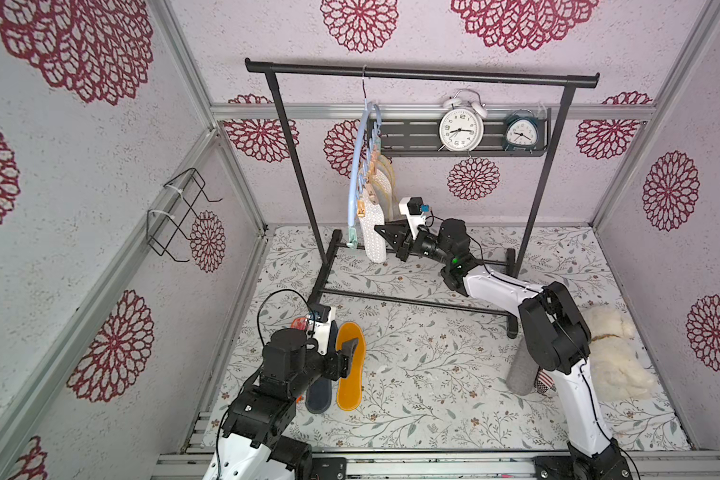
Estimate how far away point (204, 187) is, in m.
0.877
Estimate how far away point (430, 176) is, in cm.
113.5
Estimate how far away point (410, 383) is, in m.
0.888
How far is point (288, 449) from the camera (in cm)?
66.8
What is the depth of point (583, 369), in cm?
61.0
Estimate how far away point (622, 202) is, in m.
1.153
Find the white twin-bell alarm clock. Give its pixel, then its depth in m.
(461, 126), 0.891 m
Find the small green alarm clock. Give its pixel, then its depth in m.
(522, 133), 0.915 m
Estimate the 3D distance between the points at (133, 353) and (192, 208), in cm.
33.7
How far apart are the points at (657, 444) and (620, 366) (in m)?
0.193
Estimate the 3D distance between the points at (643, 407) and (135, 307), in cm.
115.2
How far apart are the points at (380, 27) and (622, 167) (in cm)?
80.6
